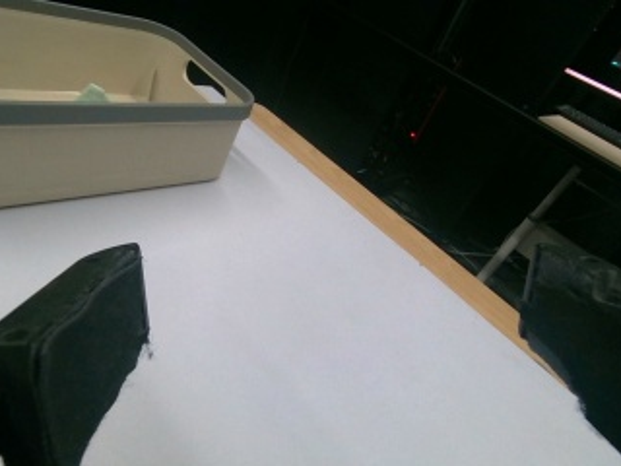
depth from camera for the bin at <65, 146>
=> About 0.29 metres.
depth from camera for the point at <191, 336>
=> About 0.27 metres.
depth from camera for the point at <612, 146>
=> About 1.22 metres.
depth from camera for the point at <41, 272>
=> About 0.27 metres.
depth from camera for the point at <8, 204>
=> About 0.29 metres.
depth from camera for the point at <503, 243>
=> About 1.66 metres.
